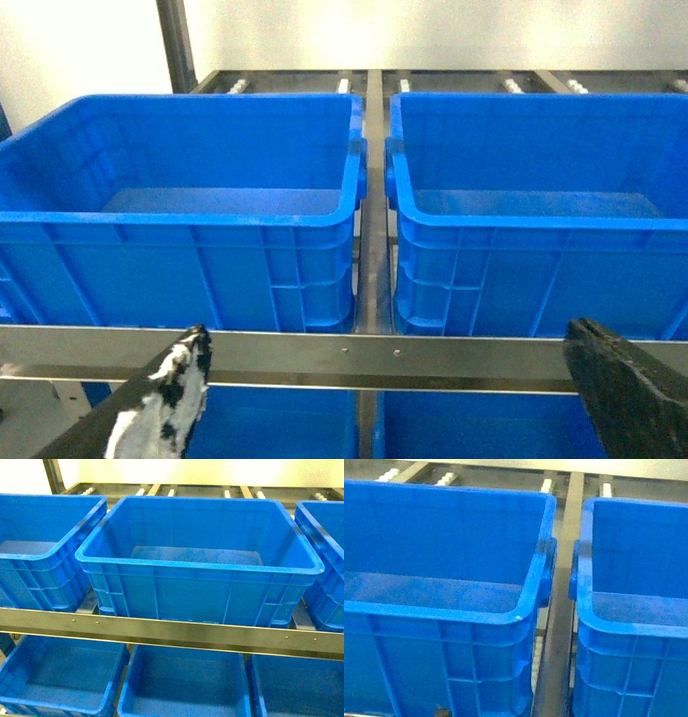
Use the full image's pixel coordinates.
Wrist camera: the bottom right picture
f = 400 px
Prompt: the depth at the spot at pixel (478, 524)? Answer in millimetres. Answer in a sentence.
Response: The distance between the lens and the spot at pixel (478, 524) is 641 millimetres.

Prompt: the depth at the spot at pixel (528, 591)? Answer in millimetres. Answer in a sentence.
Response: The distance between the lens and the spot at pixel (528, 591) is 379 millimetres.

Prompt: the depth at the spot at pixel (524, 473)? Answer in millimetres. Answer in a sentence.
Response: The distance between the lens and the spot at pixel (524, 473) is 1234 millimetres.

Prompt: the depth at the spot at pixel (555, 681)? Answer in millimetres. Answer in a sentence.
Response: The distance between the lens and the spot at pixel (555, 681) is 480 millimetres.

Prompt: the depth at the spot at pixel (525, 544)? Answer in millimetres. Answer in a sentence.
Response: The distance between the lens and the spot at pixel (525, 544) is 644 millimetres.

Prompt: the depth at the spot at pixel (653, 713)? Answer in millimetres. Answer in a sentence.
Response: The distance between the lens and the spot at pixel (653, 713) is 380 millimetres.

